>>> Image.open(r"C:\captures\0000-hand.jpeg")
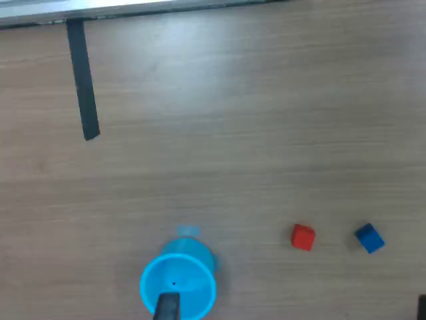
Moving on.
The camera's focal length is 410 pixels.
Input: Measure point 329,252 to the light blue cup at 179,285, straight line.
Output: About 22.2 centimetres
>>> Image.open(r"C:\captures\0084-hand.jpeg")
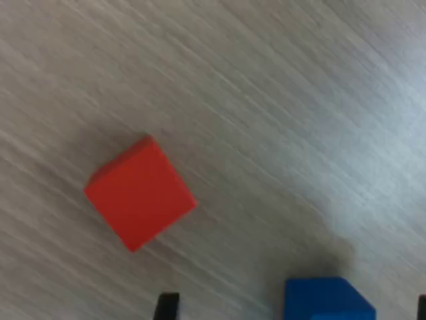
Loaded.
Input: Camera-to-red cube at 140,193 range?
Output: About 12.2 centimetres
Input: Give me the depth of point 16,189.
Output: About 14.1 centimetres
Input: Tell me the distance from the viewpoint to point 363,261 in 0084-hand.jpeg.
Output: About 17.1 centimetres
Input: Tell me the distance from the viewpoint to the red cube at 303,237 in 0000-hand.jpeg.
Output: About 54.9 centimetres
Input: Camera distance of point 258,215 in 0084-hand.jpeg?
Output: About 15.9 centimetres
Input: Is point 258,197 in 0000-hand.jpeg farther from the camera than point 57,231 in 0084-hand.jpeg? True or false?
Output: True
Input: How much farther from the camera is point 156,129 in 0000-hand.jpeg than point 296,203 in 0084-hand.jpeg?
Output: 40.1 centimetres
